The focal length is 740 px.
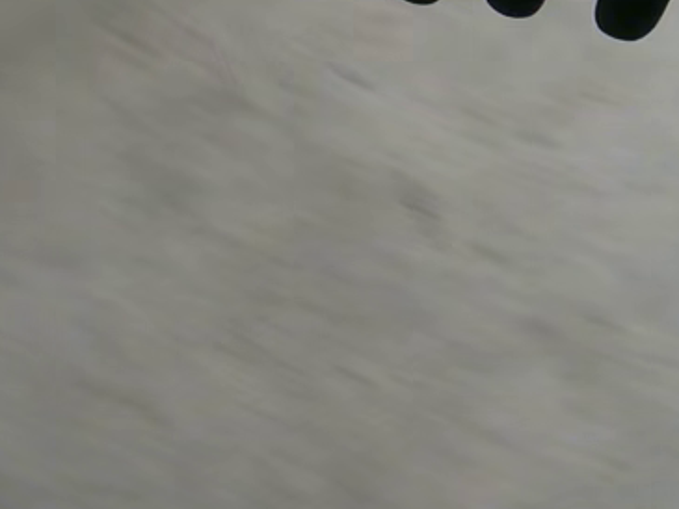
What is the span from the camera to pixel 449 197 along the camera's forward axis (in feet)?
2.038

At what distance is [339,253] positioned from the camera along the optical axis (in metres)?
0.598

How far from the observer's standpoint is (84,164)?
583 millimetres

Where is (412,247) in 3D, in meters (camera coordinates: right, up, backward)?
(0.058, 0.005, -0.608)

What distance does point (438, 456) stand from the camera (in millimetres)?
575

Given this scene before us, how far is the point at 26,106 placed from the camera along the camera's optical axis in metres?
0.586

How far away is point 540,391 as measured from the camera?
59.7cm

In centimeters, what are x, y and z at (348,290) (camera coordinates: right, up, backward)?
(0.7, -2.9, -59.3)

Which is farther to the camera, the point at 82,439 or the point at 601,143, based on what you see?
the point at 601,143

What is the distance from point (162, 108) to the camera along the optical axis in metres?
0.602

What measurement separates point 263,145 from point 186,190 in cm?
7.4

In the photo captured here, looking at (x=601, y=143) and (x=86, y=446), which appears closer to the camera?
(x=86, y=446)

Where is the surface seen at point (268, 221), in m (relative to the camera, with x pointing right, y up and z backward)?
(-0.058, 0.026, -0.595)

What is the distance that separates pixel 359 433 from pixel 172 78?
1.079ft

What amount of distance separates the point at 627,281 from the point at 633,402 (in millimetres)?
99

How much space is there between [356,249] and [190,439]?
19.9cm

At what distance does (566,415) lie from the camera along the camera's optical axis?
1.957ft

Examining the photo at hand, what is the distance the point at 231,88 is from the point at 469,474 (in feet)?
1.207

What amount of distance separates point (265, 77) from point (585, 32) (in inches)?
11.44

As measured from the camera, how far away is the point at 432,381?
0.587m
